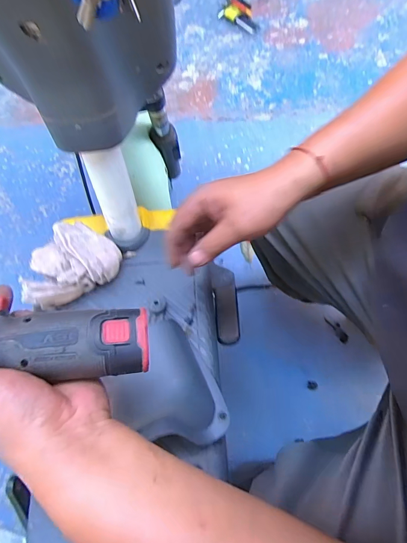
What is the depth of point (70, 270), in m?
0.48
